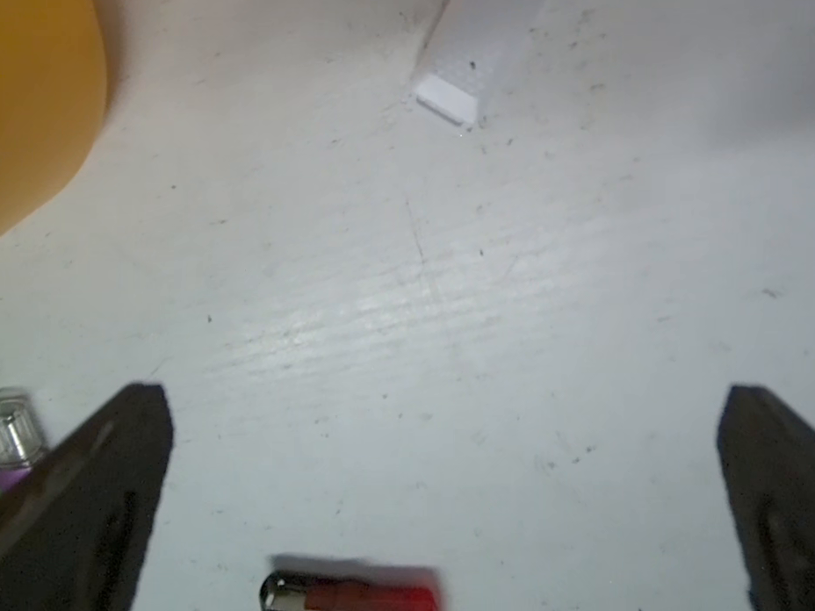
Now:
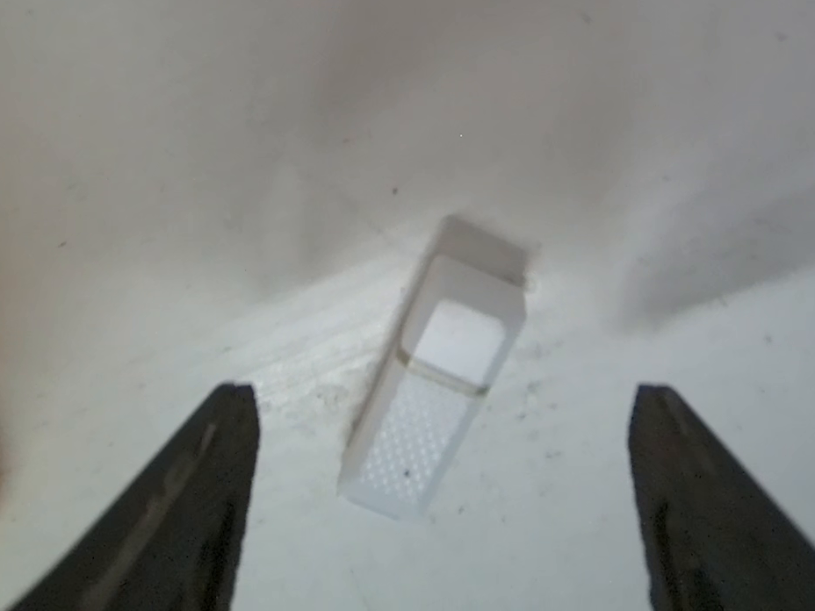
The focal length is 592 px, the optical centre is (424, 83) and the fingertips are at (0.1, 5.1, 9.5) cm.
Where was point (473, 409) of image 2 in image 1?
[537, 3]
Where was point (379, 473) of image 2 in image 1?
[449, 65]
